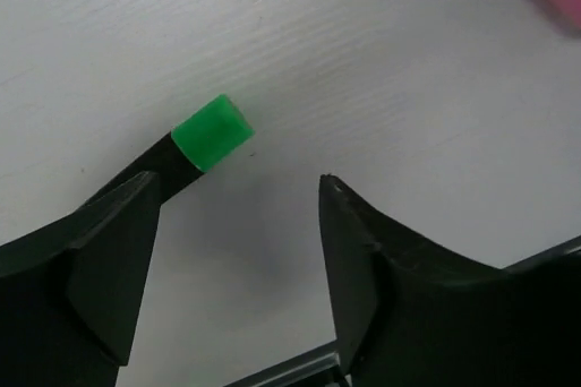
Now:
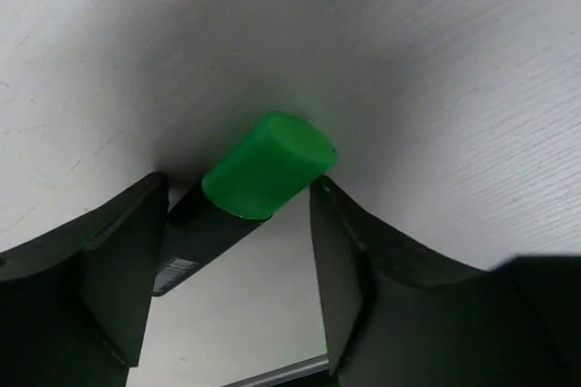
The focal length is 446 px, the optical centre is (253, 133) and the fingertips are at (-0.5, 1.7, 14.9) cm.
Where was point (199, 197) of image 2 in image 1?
[167, 142]
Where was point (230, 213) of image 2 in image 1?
[189, 160]
